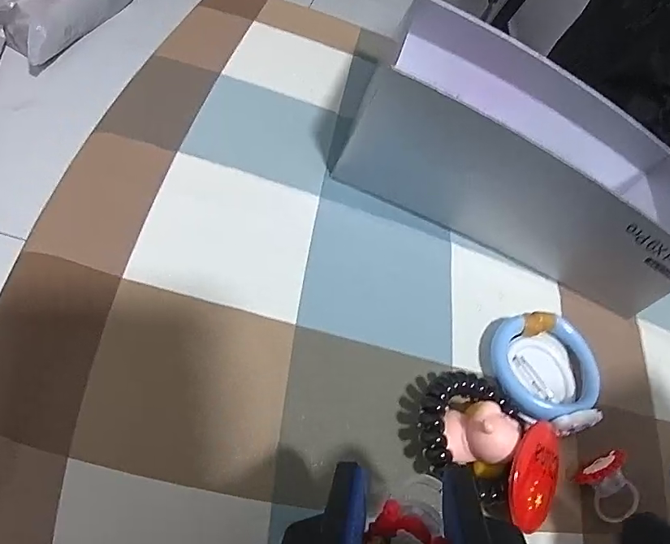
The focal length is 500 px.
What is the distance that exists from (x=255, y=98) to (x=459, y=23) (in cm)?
11.2

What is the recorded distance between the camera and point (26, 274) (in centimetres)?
15.0

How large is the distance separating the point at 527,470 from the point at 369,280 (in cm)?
9.4

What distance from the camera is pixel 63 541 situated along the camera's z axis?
11.1 centimetres

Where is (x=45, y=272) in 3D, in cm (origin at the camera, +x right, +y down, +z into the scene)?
(-10.0, -0.4, 15.3)

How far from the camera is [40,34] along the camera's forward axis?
0.70m

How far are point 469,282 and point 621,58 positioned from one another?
1.456ft

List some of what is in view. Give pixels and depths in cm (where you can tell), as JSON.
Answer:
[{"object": "clear band", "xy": [398, 541]}, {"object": "pink pig charm", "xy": [483, 439], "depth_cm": 15.4}, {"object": "table", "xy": [205, 261], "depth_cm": 17.7}, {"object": "black bead bracelet", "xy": [434, 411]}]

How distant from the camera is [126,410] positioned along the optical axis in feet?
0.46

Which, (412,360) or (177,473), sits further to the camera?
(412,360)

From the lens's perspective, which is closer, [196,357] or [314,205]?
[196,357]

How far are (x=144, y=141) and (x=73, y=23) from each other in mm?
815

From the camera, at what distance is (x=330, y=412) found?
0.530ft

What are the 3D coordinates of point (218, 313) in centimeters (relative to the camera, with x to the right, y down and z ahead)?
(-4.0, 1.3, 16.8)

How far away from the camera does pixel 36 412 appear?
0.13m

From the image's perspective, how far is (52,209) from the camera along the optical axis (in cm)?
16.6

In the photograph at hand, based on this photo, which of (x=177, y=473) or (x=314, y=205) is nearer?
(x=177, y=473)

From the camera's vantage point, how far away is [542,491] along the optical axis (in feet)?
0.51
